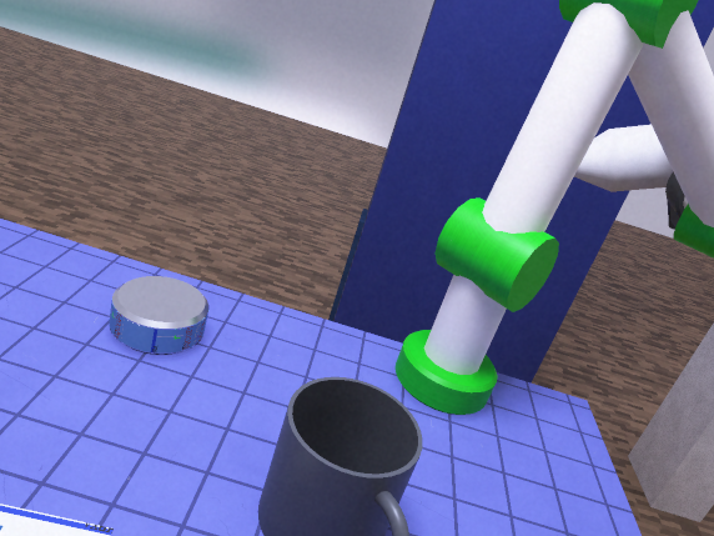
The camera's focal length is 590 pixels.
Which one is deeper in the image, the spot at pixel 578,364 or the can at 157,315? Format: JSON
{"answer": "spot at pixel 578,364"}
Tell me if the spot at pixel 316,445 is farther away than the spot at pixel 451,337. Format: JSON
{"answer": false}
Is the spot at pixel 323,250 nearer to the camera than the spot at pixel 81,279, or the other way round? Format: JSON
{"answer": "spot at pixel 81,279"}
